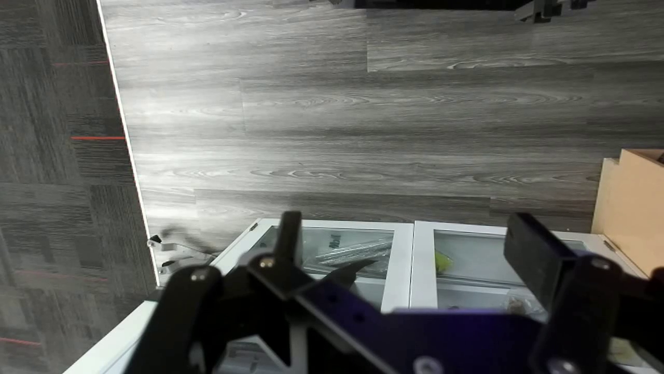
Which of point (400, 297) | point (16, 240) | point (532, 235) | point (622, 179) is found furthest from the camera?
point (16, 240)

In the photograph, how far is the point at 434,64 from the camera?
1.317 metres

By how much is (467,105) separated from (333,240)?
0.689 m

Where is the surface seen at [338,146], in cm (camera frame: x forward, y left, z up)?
(149.1, -1.7, 16.3)

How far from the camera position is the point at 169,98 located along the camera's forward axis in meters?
1.584

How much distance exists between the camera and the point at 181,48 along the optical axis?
4.923 ft

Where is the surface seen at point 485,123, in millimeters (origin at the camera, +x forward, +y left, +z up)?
(1343, -535, 227)

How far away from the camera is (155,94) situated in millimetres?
1592

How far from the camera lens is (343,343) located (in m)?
0.080

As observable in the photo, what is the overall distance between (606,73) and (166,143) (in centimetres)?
166.4

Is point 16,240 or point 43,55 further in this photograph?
point 16,240

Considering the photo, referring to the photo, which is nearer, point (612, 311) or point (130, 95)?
point (612, 311)

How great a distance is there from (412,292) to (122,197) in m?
1.478

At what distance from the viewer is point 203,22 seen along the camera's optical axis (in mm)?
1446

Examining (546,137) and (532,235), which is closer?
(532,235)

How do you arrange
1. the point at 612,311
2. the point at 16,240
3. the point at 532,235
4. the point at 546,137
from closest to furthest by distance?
the point at 612,311 → the point at 532,235 → the point at 546,137 → the point at 16,240

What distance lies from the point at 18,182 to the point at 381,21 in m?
1.928

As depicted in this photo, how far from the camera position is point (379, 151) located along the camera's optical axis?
146.0 cm

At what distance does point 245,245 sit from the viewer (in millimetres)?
1305

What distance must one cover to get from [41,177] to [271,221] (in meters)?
1.246

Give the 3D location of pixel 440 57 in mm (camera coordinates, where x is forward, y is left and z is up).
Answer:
(1306, -366, 449)

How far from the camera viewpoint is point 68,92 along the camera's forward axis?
1678 mm

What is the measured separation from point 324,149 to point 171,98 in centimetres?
67.7
